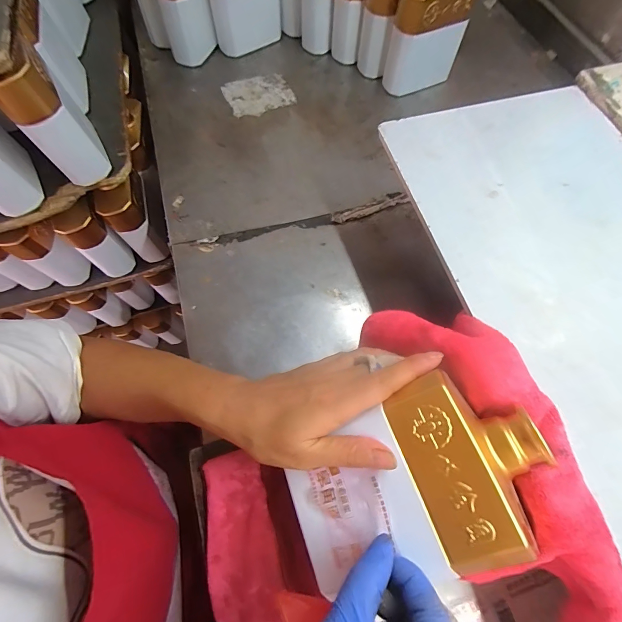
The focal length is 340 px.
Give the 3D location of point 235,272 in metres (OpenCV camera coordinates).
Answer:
(-0.093, -0.047, 0.419)

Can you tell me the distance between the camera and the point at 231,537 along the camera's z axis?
10.43 inches

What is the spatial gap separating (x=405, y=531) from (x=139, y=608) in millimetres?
195

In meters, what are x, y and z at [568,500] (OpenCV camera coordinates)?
(0.149, 0.110, 0.197)

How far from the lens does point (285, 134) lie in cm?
51.6

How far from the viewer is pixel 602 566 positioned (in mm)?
189

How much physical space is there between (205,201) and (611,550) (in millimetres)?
503

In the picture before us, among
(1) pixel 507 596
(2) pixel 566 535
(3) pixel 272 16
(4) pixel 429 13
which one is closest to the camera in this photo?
(2) pixel 566 535

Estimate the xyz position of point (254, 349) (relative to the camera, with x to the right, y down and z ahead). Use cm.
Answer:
(-6.3, 4.3, 38.1)

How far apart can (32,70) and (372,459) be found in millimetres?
479

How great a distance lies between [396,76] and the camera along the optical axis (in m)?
0.51

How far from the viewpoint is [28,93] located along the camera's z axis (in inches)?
13.73

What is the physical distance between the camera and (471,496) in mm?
193

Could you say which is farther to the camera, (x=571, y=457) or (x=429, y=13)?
(x=429, y=13)

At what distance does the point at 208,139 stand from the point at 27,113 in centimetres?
21.5

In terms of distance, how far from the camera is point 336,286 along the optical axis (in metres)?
0.41

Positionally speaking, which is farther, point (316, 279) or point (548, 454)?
point (316, 279)

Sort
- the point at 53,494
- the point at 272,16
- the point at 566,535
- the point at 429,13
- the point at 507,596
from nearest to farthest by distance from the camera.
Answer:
1. the point at 566,535
2. the point at 53,494
3. the point at 507,596
4. the point at 429,13
5. the point at 272,16

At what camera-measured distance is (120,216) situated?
0.50 metres

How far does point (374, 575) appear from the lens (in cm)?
18.7

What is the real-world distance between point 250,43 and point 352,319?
0.53 meters

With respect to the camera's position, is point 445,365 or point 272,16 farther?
point 272,16

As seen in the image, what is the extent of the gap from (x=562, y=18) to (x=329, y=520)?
0.84 meters
